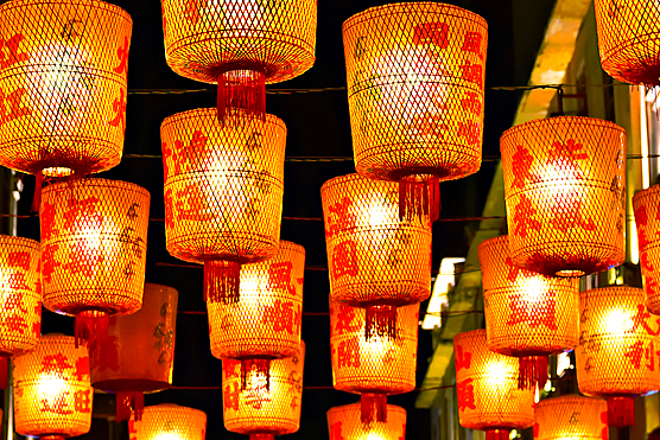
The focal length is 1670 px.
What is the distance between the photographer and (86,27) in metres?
8.36

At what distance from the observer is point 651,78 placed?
7.48m

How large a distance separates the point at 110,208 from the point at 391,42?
98.2 inches

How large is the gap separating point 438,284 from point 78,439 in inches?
344

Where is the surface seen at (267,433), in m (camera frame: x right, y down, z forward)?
(-0.48, 1.63, 12.76)

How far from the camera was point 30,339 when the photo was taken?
1088 centimetres

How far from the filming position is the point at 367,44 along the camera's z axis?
8.62 m

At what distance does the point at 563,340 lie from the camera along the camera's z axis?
11.2 metres

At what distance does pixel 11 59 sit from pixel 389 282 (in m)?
2.80

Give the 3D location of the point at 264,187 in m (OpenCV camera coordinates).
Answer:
(-0.36, -0.18, 9.13)

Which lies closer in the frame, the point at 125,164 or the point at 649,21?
the point at 649,21

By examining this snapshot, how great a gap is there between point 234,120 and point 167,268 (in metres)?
22.8

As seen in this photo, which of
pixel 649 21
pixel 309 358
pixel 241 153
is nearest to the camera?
pixel 649 21

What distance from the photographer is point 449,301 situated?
35.0 meters

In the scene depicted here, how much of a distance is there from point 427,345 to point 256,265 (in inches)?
1197

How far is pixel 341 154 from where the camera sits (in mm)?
25281

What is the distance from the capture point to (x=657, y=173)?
20.6 m

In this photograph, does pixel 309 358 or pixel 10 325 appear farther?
pixel 309 358

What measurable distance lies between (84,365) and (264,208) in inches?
185

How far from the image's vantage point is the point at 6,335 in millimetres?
10789

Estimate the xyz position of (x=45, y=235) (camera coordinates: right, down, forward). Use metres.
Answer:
(-1.74, 0.10, 10.11)

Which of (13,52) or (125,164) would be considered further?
(125,164)

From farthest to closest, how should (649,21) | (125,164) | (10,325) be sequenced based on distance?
(125,164) → (10,325) → (649,21)
